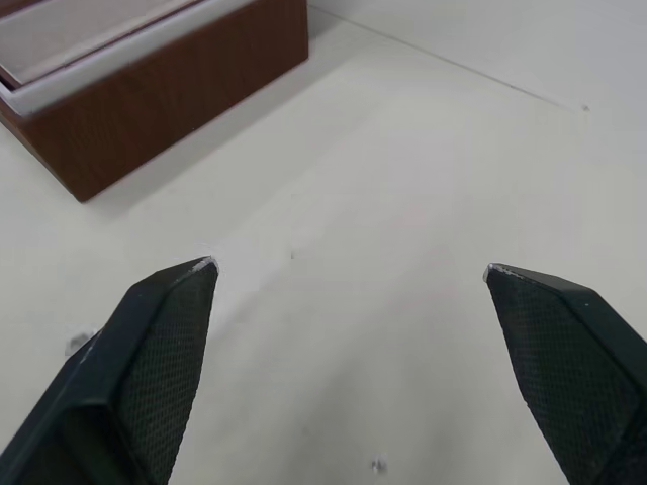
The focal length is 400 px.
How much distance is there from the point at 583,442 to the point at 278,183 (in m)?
0.165

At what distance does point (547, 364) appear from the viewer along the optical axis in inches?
3.03

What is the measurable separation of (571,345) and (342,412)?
0.277ft

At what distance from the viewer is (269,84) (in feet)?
0.820

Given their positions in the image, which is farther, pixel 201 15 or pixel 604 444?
pixel 201 15

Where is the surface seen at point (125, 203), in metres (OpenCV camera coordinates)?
(-0.099, -0.019, 0.199)

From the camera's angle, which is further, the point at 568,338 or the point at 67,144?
the point at 67,144

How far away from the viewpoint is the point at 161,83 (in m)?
0.193

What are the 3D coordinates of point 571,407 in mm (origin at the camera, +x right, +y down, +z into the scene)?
(45, 30, 70)

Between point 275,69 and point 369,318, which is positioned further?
point 275,69

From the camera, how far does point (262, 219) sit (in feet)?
0.624

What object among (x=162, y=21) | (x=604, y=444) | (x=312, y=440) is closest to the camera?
(x=604, y=444)

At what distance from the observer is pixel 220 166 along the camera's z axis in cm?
21.1

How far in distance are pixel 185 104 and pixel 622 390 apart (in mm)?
215

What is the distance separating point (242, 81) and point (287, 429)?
0.622ft

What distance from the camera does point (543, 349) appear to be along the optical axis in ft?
0.257

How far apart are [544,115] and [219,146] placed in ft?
0.612

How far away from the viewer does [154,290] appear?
74 millimetres

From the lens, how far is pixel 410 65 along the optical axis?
0.258m

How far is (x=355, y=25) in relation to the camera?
28.6cm

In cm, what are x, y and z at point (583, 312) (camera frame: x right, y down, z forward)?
(4.7, 1.3, 6.9)

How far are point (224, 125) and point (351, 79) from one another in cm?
8.6

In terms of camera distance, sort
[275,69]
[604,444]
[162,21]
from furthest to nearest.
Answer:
[275,69] > [162,21] > [604,444]
